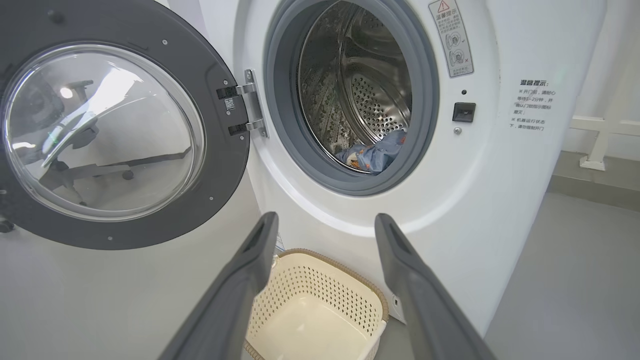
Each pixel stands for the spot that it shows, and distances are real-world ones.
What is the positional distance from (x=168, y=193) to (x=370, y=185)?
1.237 feet

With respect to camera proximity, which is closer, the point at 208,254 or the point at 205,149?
the point at 205,149

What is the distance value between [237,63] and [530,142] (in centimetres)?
47.0

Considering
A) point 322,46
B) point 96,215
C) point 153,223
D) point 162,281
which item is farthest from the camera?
point 162,281

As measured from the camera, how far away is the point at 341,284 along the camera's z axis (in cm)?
51.4

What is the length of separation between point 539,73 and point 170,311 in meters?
0.805

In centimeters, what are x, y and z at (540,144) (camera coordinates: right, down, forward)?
(20.6, -3.2, 22.2)

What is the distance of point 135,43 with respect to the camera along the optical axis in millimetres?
366

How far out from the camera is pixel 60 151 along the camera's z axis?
1.132 feet

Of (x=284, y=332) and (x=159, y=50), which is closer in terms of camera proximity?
(x=159, y=50)

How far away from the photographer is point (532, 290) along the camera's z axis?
0.511 m

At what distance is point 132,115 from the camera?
378 mm

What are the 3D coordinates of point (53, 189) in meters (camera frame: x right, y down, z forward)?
(-0.401, 0.017, 0.350)

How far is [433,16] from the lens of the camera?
248 millimetres

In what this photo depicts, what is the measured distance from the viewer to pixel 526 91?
212mm

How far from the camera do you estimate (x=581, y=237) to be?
0.610 metres

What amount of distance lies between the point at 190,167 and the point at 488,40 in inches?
18.93

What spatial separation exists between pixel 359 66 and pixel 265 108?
29.4 cm

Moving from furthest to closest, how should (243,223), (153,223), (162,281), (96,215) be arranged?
(243,223), (162,281), (153,223), (96,215)

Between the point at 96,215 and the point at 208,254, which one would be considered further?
the point at 208,254

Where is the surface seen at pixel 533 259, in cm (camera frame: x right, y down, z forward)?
(51.8, 19.7, 57.5)

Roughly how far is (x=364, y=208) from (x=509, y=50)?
29.7cm

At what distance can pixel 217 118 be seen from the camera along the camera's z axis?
46.2 centimetres
